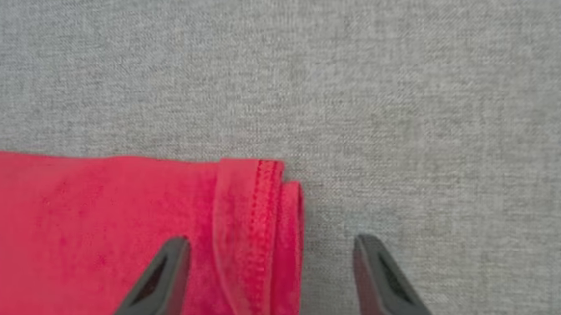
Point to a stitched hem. (265, 227)
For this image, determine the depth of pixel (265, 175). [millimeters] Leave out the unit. 126
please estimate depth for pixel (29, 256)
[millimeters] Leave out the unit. 143
